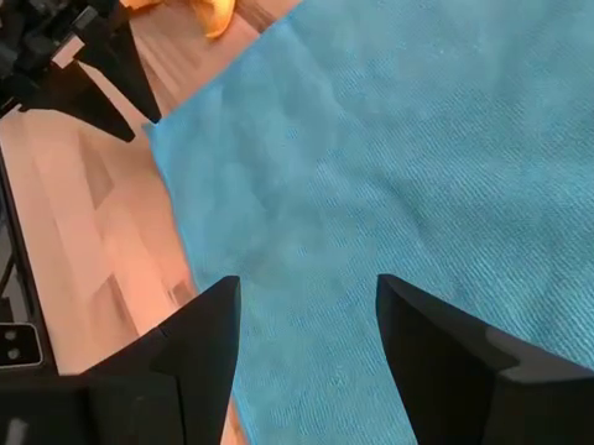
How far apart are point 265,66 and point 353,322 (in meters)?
0.196

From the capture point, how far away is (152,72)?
0.367 m

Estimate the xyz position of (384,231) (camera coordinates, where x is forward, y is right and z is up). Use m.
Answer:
(0.224, 0.047, -0.005)

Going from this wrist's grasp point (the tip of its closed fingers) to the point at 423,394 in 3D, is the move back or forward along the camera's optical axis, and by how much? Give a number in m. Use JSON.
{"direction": "back", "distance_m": 0.028}

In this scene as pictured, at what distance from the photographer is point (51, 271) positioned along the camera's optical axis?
36.3 cm

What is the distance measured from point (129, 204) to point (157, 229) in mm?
47

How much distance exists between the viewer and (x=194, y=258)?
0.283 metres

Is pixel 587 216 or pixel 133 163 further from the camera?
pixel 133 163

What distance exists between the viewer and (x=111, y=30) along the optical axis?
274 millimetres

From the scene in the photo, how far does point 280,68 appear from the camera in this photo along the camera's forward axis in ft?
0.960

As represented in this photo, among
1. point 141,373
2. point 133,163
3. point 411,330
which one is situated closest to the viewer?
point 141,373

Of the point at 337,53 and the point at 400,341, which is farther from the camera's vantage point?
the point at 337,53

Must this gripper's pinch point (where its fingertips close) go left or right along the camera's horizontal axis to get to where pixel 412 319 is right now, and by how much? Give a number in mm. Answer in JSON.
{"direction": "right", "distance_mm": 20}

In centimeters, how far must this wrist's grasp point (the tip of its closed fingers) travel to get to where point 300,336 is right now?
13.0

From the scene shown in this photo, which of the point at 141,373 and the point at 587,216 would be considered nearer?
the point at 141,373

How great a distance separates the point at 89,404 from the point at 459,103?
0.760 ft

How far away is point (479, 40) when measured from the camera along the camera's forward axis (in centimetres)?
22.7

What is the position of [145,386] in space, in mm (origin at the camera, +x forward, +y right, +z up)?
(47, -18, -20)

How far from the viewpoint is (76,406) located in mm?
34

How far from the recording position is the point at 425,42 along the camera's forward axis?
243mm

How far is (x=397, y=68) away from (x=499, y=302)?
0.477 feet

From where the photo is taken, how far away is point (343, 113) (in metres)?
0.257

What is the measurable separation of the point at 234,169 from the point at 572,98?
0.652 ft

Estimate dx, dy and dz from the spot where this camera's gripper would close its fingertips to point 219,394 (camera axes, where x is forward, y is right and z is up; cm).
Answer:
(-2.8, -2.0, -1.7)

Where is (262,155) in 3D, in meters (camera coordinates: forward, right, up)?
(0.279, -0.024, 0.047)

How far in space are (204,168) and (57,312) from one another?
0.630ft

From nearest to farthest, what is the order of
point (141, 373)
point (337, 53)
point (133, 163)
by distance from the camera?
point (141, 373) < point (337, 53) < point (133, 163)
